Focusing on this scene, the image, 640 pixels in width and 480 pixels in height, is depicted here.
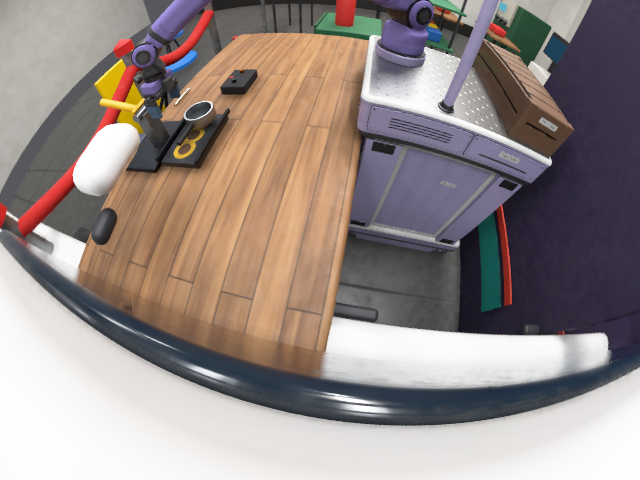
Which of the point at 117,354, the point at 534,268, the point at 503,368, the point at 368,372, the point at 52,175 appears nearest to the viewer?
the point at 117,354

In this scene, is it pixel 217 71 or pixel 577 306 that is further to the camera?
pixel 217 71

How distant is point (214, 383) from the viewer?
0.102 meters

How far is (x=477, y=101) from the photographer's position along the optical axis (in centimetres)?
61.1

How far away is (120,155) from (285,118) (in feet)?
1.791

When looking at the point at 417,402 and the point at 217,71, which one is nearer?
the point at 417,402

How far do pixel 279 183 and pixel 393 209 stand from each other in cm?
62.4

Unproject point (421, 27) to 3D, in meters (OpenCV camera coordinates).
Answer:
(0.331, -0.693, 0.537)

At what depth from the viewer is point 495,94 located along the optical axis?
59.6cm

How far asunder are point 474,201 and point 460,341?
609 mm

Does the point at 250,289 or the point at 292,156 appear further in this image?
the point at 292,156

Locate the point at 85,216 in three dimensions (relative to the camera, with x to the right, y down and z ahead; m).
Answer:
(-2.098, -0.210, 1.472)

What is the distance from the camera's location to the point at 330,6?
3.503 meters

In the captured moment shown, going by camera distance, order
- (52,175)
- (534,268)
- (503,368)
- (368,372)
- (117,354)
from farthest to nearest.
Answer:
(52,175), (534,268), (503,368), (368,372), (117,354)

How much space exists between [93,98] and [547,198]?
5451 millimetres

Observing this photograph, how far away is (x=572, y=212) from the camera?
53.4 centimetres

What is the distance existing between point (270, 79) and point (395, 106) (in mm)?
600

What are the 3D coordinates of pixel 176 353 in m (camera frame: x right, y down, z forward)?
(-0.078, 0.062, 0.108)

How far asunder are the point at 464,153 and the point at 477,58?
1.788 feet

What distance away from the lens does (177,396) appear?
2.98 inches

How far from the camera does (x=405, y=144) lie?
69.4cm

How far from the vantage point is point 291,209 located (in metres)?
0.620

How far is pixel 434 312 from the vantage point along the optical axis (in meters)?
1.275
